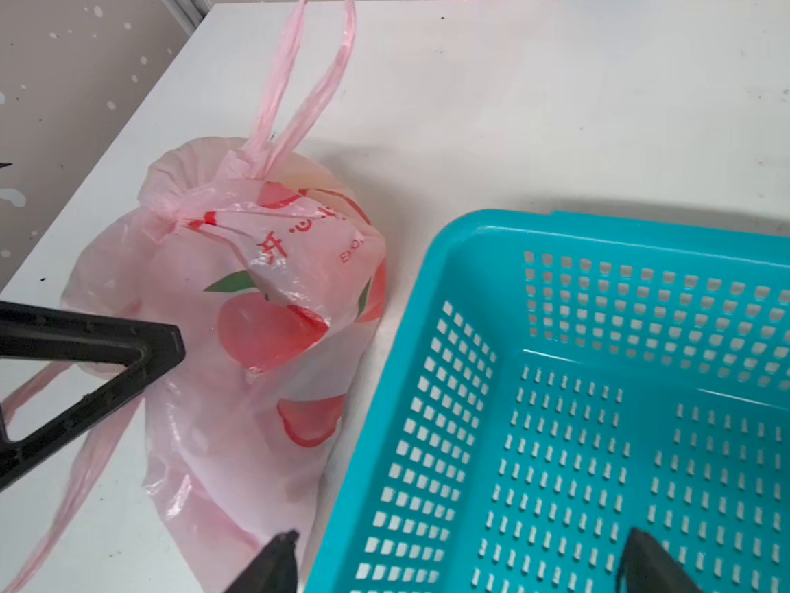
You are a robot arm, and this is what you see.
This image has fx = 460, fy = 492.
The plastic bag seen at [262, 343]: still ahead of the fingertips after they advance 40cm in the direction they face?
No
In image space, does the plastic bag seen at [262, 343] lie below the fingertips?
No
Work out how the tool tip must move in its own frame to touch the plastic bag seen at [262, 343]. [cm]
10.4 to the left, then 4.7 down, then 14.7 forward
